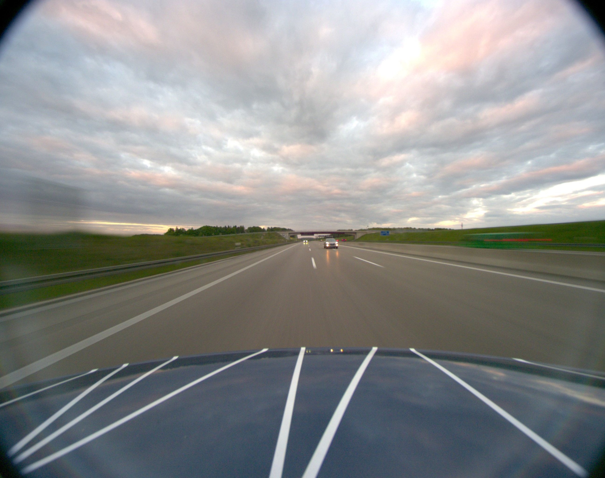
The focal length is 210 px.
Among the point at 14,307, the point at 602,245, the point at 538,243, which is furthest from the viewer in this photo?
the point at 602,245

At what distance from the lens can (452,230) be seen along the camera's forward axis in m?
50.8

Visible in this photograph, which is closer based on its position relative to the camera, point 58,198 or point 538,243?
point 58,198

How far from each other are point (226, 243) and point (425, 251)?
22.6m

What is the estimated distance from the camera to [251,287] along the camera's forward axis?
7.61 m

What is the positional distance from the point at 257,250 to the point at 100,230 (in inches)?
821

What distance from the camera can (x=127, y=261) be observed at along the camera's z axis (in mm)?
11441

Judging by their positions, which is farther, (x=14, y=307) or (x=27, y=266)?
(x=27, y=266)

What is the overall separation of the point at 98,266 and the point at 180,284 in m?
5.02

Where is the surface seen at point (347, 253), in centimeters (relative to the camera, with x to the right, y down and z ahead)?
(463, 132, 2254)

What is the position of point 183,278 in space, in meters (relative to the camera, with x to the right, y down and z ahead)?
(-5.65, 1.73, 9.99)

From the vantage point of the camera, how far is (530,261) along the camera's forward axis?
847cm

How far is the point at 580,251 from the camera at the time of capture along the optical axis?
534 inches

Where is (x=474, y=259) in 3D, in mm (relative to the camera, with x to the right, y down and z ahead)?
(9092, 987, 11327)

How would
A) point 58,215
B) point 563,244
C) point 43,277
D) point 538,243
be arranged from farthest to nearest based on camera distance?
point 538,243, point 563,244, point 43,277, point 58,215

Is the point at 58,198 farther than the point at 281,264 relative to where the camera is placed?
No

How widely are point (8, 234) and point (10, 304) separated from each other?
16.0 ft

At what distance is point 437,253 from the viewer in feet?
47.5

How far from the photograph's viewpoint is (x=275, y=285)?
779 centimetres

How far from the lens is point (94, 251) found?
10.9m

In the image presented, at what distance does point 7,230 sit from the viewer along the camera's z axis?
8.24m

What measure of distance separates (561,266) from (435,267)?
14.0ft

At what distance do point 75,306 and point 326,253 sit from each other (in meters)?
20.4
